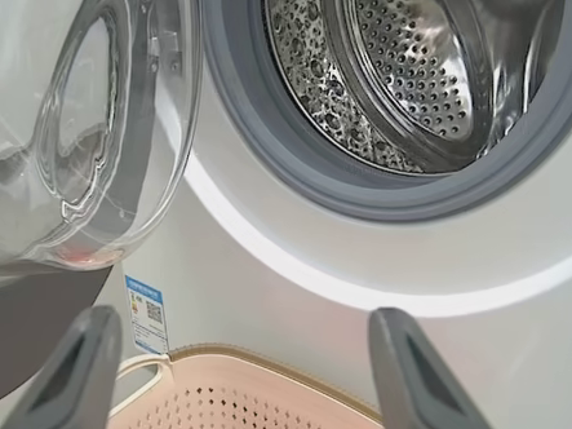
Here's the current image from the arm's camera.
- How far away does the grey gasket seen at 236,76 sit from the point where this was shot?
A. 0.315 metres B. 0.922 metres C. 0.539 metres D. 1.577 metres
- C
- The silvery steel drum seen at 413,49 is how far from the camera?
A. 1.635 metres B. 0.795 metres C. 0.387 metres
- B
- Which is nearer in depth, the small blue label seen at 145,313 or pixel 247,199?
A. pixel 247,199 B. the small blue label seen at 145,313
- A
